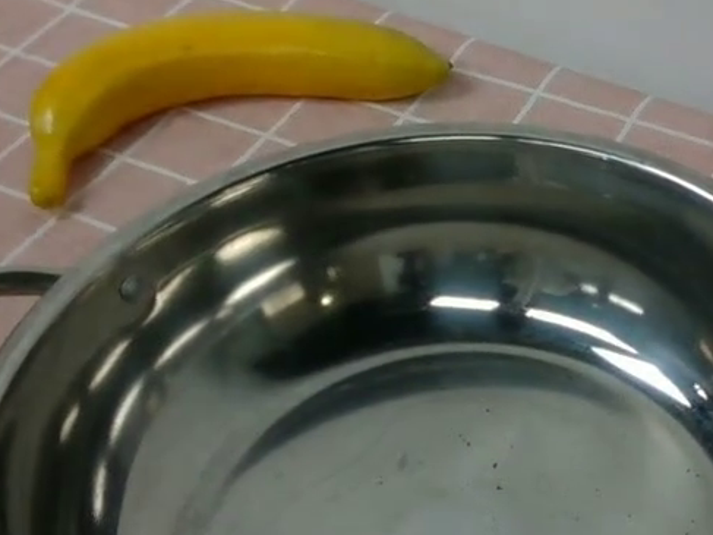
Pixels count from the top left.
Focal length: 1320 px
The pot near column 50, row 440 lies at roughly 43.6 cm from the camera.
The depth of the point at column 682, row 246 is 46.0 cm.
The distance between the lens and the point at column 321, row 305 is 50.1 cm.
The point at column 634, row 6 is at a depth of 59.6 cm.
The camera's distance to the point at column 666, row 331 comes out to 47.1 cm.
